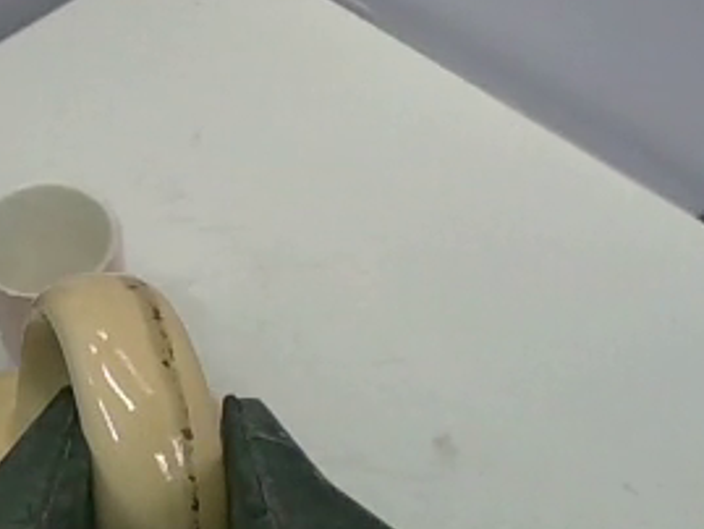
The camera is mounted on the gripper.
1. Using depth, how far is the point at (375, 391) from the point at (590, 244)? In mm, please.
190 millimetres
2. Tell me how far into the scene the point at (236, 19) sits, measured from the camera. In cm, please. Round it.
84 centimetres
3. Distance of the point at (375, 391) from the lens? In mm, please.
628 millimetres
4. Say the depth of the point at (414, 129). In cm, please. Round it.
78 centimetres
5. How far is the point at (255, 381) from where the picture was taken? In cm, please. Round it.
63 centimetres
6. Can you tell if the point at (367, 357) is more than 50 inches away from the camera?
No
